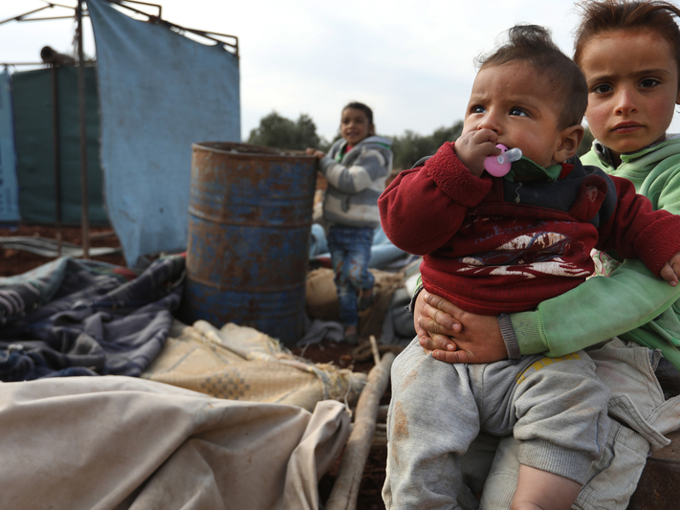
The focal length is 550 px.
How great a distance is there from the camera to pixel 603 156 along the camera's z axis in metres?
1.65

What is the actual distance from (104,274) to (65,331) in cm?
122

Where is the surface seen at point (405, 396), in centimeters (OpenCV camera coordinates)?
(15, 31, 122)

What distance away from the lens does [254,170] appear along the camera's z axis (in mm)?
3819

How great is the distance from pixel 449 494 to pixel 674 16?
1.33 metres

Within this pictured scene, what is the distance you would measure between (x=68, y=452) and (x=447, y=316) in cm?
111

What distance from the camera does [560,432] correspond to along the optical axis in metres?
1.07

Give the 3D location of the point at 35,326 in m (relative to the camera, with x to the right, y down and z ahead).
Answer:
(-1.93, 0.45, 3.50)

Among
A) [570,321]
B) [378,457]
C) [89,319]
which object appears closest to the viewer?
[570,321]

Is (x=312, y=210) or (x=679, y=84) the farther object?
(x=312, y=210)

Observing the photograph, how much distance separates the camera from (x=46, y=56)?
6558mm

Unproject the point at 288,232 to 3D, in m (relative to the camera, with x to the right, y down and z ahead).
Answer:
(-0.38, -0.16, 4.01)

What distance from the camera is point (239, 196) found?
387cm

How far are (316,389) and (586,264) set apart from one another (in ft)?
6.00

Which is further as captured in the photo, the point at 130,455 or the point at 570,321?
the point at 130,455

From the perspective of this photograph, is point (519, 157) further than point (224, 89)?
No

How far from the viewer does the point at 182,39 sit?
5.87 m

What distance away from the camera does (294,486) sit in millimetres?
1847

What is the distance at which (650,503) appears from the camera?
1.27 m

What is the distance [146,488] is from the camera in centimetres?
161

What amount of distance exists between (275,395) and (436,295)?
170cm

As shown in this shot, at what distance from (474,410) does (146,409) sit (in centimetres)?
101

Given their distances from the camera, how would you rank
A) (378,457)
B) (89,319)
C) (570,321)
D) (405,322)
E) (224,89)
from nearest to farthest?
1. (570,321)
2. (378,457)
3. (89,319)
4. (405,322)
5. (224,89)
